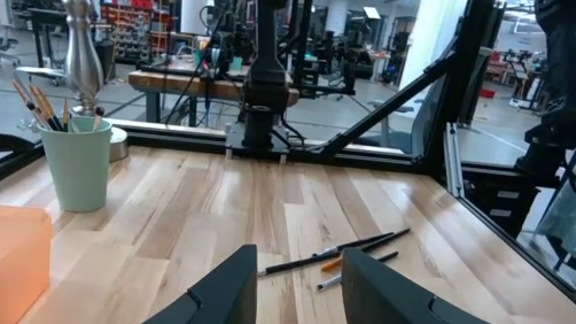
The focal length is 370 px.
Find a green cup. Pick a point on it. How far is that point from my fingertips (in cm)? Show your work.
Where the fingertips would meet: pixel (304, 272), depth ≈ 11.0 cm
Green cup: pixel (77, 151), depth ≈ 43.5 cm
Forward = object depth − fingertip depth = 43.5 − 11.0 = 32.5 cm
Right of the fingertips ≈ -23.6 cm
Down from the fingertips ≈ -8.5 cm
Distance = √(forward² + right² + down²) = √(32.5² + (-23.6)² + (-8.5)²) = 41.1 cm
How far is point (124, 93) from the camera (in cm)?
402.8
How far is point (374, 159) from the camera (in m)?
0.780
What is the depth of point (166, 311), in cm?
6.8
